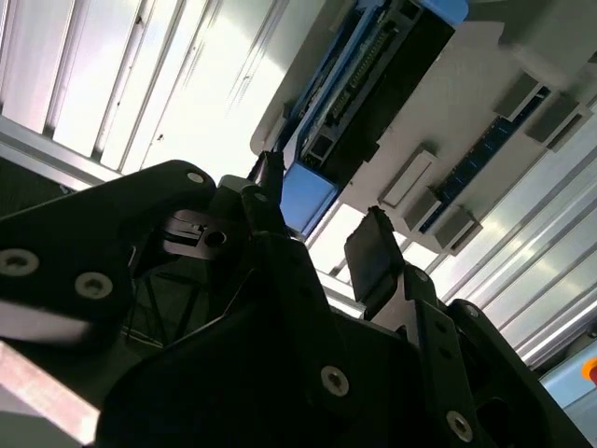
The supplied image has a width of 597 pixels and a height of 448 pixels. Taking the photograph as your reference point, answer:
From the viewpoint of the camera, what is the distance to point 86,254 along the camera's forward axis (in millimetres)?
67

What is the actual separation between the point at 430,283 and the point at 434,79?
20.5cm

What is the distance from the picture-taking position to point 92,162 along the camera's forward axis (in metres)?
0.310

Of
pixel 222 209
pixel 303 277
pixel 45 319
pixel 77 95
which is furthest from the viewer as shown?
pixel 77 95

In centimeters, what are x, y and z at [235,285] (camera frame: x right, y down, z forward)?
(-1.6, 1.6, 9.7)

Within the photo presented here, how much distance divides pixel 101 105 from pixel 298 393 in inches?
11.87

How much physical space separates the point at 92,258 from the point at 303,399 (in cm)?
4.4

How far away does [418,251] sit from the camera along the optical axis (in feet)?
1.173

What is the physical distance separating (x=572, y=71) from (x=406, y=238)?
221mm

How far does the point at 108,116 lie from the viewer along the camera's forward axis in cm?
29.4

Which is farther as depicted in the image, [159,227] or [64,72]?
[64,72]

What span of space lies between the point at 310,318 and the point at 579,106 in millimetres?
290

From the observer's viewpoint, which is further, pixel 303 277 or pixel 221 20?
pixel 221 20

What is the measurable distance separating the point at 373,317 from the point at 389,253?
22 mm

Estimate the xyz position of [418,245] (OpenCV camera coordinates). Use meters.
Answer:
(0.116, 0.022, 0.352)

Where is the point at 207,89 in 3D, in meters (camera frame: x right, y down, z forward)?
(-0.069, -0.102, 0.284)

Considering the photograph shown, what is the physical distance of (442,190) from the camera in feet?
1.010

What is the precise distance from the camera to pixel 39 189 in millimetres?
1344

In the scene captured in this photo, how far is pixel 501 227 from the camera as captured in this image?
344mm

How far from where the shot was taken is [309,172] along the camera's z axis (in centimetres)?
14.6

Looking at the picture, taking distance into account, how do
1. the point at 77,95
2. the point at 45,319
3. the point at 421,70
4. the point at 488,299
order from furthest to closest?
the point at 488,299, the point at 77,95, the point at 421,70, the point at 45,319

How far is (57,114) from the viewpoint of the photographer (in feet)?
0.963
